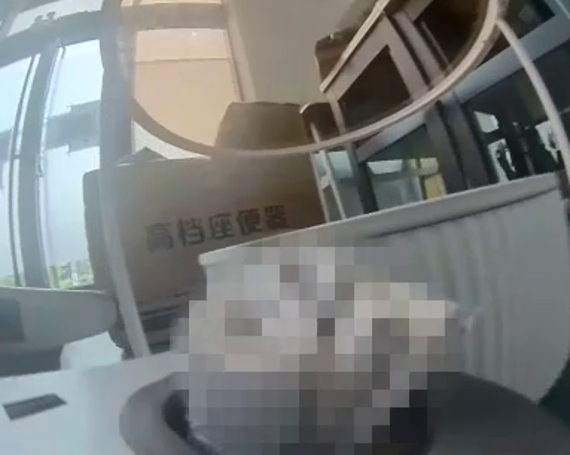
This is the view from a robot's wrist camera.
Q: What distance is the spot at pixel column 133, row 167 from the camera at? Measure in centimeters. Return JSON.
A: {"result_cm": 53.3}
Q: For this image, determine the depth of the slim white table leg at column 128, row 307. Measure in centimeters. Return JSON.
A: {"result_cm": 16.1}
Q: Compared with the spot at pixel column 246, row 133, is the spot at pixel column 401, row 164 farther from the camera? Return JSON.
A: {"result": true}
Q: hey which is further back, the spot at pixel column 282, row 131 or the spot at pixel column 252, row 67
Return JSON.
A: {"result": "spot at pixel column 252, row 67"}
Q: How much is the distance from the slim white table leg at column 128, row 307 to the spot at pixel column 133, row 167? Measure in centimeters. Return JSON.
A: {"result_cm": 52.2}
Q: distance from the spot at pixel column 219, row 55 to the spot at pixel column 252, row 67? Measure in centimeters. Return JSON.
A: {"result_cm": 64.3}
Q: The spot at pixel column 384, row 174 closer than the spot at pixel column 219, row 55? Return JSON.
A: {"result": true}
